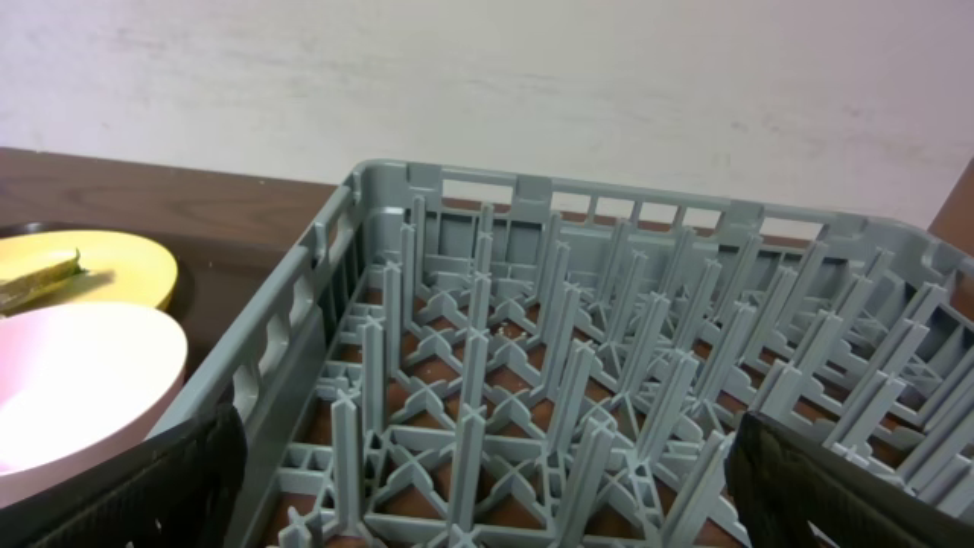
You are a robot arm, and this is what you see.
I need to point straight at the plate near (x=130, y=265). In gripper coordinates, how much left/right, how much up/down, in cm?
left 28.9 / down 9.0
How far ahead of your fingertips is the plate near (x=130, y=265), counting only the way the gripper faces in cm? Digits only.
29.1
